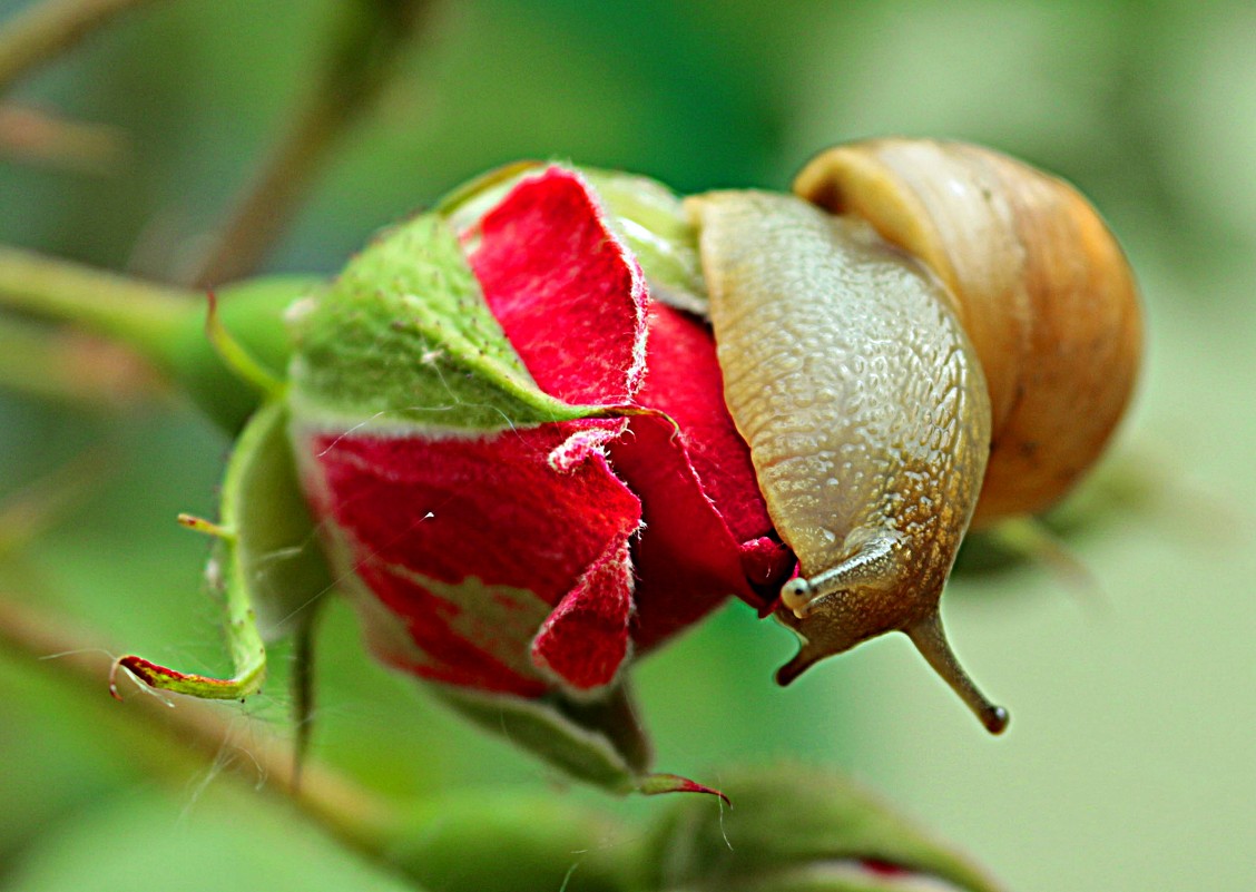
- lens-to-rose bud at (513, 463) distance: 7.5 cm
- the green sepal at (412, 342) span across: 0.8 cm
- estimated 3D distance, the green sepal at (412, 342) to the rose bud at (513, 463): 0.7 cm
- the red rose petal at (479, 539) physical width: 1.2 cm
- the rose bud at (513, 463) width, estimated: 2.2 cm
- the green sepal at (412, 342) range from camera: 7.8 cm
